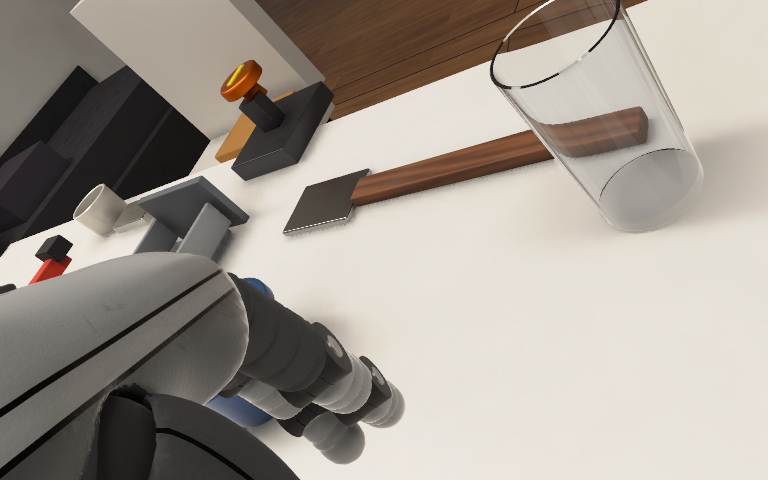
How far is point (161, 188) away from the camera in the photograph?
1.02 meters

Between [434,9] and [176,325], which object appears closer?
[176,325]

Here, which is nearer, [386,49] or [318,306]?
[318,306]

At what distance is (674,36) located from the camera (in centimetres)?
47.5

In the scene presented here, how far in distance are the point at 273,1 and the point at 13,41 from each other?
1.91 m

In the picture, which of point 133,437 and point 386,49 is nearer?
point 133,437

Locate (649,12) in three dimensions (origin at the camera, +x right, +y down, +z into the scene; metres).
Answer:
(0.197, -0.169, 0.511)

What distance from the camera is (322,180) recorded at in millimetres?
687

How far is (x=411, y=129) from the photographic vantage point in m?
0.63

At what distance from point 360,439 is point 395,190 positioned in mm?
374

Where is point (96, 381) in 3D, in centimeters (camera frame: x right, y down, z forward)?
(-3.4, 1.6, 8.0)

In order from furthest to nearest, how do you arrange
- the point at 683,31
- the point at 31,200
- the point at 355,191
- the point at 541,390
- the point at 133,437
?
the point at 31,200 > the point at 355,191 > the point at 683,31 > the point at 541,390 > the point at 133,437

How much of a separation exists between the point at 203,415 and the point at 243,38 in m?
1.65

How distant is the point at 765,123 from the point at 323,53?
326.4cm

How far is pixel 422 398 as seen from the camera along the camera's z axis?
1.358 ft

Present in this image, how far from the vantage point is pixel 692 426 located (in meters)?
0.30

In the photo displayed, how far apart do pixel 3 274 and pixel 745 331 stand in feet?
4.44

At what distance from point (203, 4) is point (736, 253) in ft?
4.85

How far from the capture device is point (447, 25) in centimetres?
272.6

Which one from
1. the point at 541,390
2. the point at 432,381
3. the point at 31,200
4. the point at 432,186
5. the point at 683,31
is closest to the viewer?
the point at 541,390

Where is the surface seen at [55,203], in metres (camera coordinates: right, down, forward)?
(-1.232, -0.137, 2.584)

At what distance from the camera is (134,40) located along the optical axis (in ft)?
5.81

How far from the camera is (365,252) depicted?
1.819 ft
